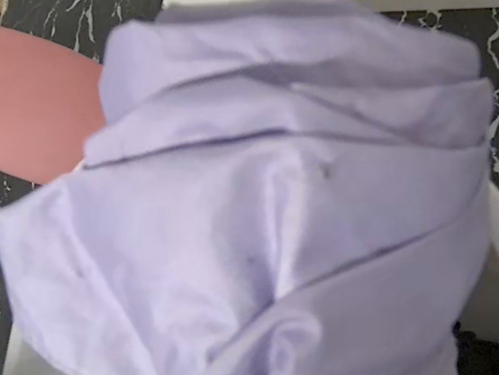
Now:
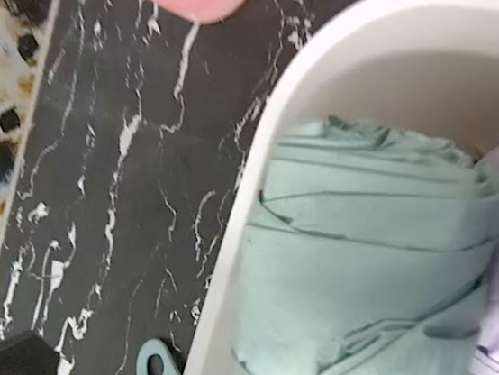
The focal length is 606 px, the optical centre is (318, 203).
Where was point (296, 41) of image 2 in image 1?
hidden
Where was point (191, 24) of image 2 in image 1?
hidden
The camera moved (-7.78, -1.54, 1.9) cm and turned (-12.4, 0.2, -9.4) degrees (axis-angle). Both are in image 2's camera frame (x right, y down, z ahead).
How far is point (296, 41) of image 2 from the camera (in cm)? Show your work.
In image 1: hidden, so can't triangulate
Estimated depth: about 33.5 cm
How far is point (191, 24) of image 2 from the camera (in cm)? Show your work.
In image 1: hidden, so can't triangulate
Estimated depth: about 37.7 cm
